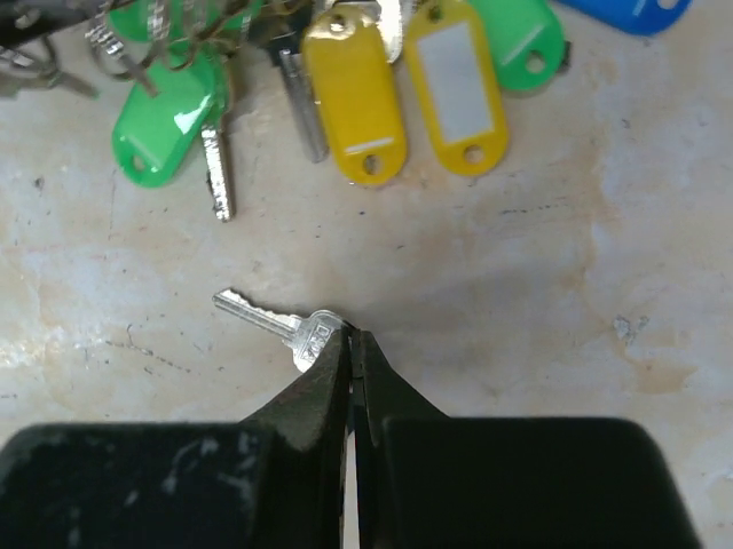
Q: The point at (606, 34) — depth? Report lengths in centimetres.
A: roughly 12.4 centimetres
Q: the depth at the point at (522, 378)? Report lengths in centimetres.
A: roughly 16.3 centimetres
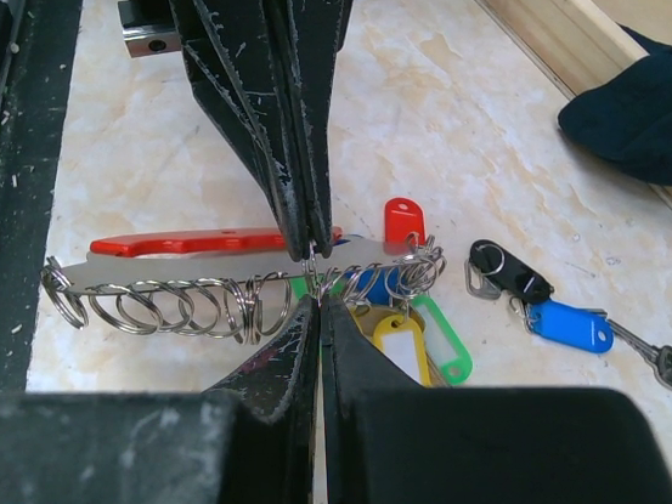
Q: The point at (453, 105) — depth? Report lengths in centimetres.
A: roughly 32.3 centimetres
Q: the depth at the point at (359, 420)? Report lengths in centimetres.
A: roughly 3.6 centimetres
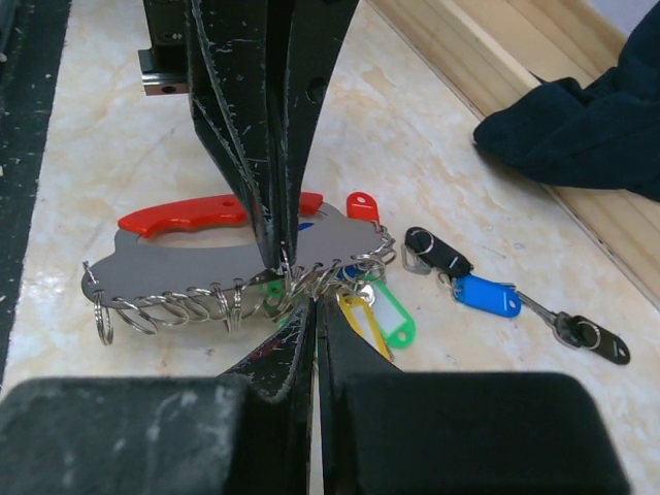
Q: The point at (629, 420) — depth? Report lengths in centimetres.
A: roughly 24.9 centimetres
Q: the depth at the point at (40, 251)? Report lengths in centimetres.
A: roughly 20.2 centimetres
